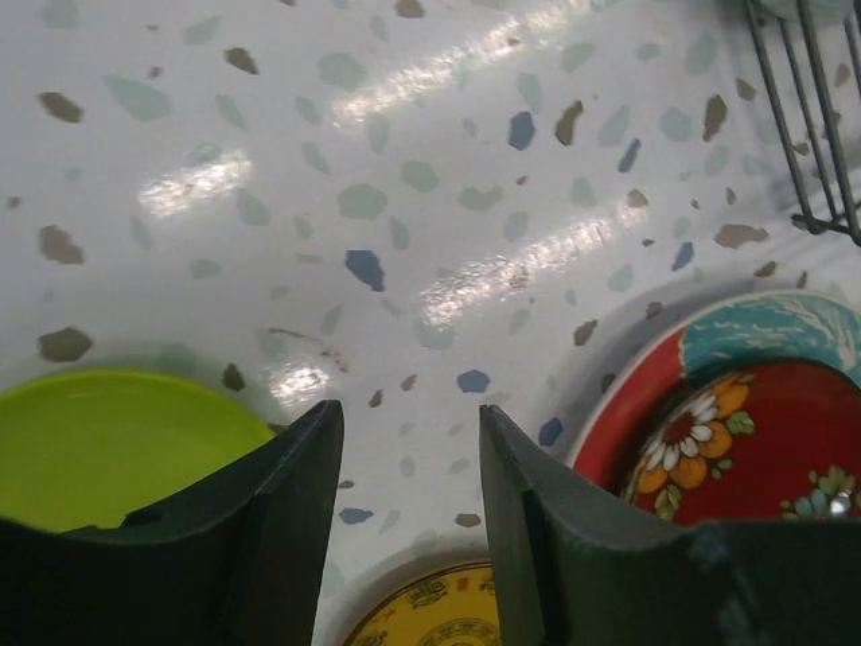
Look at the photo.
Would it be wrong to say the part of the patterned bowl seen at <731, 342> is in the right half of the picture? no
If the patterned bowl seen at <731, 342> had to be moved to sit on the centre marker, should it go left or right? left
